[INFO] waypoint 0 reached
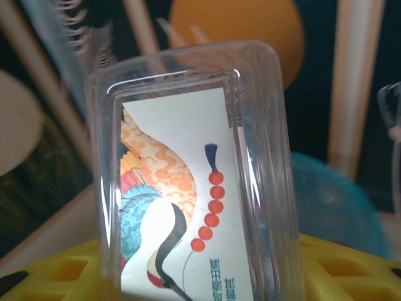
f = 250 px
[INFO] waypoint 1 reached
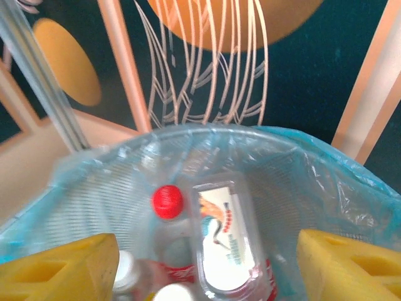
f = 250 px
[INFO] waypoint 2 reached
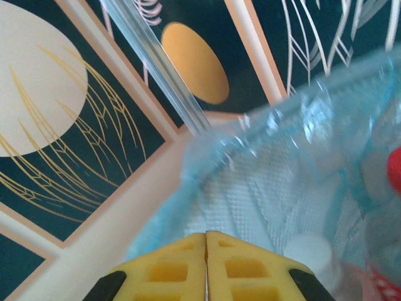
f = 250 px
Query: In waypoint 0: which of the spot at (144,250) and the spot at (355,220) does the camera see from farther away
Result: the spot at (355,220)
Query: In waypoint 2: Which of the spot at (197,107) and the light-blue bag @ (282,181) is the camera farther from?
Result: the spot at (197,107)
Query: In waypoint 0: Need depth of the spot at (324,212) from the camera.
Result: around 30.0 centimeters
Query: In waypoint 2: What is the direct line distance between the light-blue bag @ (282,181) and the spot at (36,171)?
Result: around 46.9 centimeters
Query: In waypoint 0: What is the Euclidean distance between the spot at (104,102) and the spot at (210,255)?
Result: around 4.9 centimeters
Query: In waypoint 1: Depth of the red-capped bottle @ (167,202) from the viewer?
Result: around 22.8 centimeters
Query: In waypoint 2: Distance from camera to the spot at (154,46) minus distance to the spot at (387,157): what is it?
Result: around 36.4 centimeters
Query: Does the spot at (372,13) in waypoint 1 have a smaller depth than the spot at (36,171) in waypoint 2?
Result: yep
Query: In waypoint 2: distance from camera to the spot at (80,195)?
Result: around 51.1 centimeters
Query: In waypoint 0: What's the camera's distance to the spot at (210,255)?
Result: around 6.0 centimeters
